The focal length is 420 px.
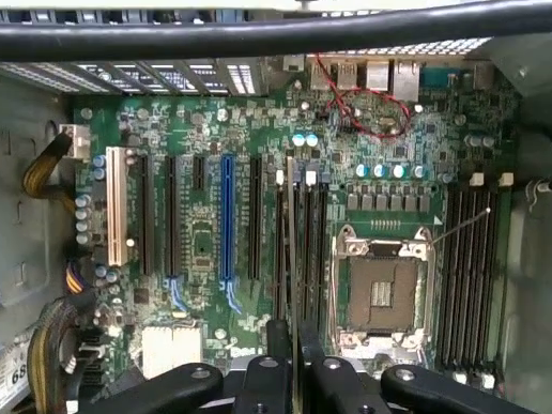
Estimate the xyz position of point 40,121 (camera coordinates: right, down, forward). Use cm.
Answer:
(-15.9, -5.8, 27.8)

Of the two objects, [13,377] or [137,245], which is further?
[137,245]

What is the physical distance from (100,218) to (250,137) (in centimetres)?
12.9

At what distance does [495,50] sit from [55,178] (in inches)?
11.58

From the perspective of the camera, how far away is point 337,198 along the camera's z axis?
314 mm

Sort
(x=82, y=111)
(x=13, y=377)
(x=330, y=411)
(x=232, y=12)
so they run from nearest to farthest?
(x=330, y=411) → (x=232, y=12) → (x=13, y=377) → (x=82, y=111)

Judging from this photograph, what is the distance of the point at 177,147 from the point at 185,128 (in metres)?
0.015

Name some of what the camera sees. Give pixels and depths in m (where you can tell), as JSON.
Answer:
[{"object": "CPU socket", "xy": [378, 289], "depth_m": 0.317}, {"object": "ram", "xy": [288, 230]}]

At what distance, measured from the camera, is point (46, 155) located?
9.59 inches

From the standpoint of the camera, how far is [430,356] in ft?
1.059

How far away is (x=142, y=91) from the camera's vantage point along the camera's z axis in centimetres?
29.5

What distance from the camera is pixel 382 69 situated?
280mm

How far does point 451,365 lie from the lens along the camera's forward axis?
0.319 m

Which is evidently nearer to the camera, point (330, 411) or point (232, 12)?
point (330, 411)

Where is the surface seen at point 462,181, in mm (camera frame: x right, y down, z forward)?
(134, -18, 307)

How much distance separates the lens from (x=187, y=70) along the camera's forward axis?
230mm

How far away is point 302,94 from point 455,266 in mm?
171

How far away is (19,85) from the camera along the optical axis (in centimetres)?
25.4
